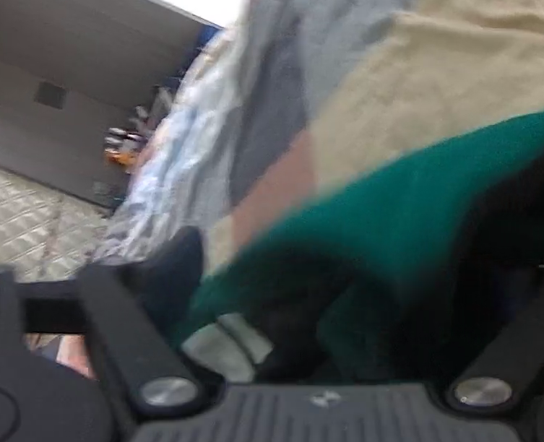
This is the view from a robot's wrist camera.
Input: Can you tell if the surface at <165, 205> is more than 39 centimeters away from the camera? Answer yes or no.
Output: Yes
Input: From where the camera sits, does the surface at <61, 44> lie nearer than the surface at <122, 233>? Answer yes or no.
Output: No
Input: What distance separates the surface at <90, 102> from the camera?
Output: Roughly 164.8 centimeters.
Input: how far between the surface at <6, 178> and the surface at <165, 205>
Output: About 70.7 centimeters, straight-line.
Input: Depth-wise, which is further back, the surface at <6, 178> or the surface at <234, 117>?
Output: The more distant is the surface at <6, 178>.
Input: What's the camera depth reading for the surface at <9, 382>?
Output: I'd estimate 6.1 centimeters.
